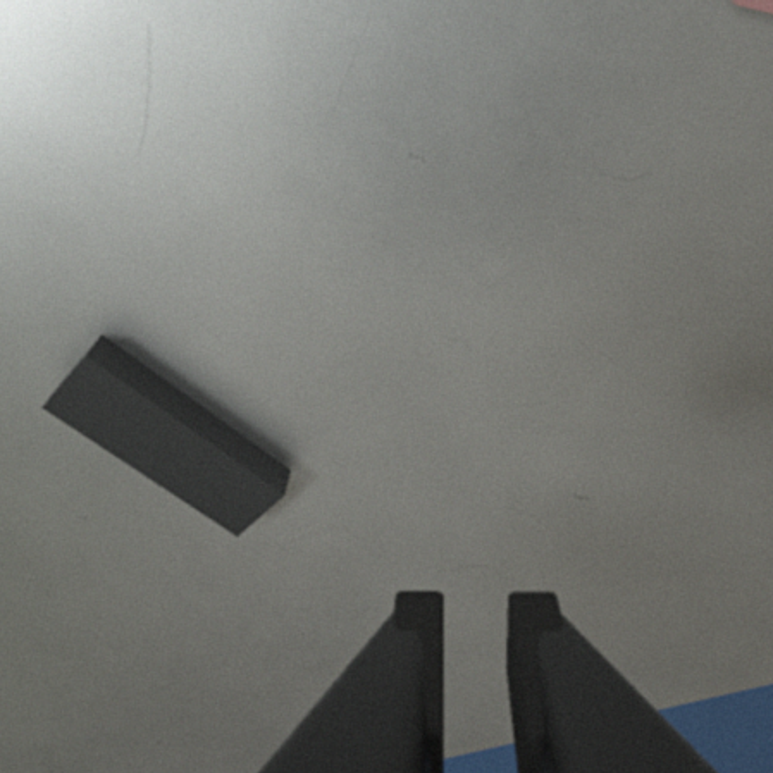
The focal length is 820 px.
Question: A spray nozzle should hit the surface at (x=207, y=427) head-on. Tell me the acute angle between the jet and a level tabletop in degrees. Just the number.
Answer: 1

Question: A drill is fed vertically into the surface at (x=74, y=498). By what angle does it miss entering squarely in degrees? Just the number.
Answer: 0

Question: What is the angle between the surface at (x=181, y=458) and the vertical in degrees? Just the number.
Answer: 90

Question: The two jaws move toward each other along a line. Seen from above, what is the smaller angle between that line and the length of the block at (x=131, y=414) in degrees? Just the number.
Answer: 45

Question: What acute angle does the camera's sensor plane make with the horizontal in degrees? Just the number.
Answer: 32

